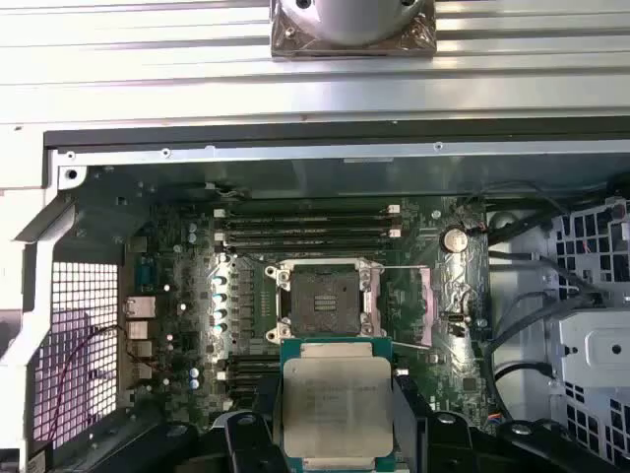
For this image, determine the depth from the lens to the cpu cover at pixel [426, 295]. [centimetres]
About 33.6 centimetres from the camera.

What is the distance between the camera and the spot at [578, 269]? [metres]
Estimated at 0.314 metres.

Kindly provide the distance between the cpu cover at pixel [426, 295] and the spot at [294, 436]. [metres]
It's about 0.212 metres.

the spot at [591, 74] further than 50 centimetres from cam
No.

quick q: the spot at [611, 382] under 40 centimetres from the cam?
Yes.

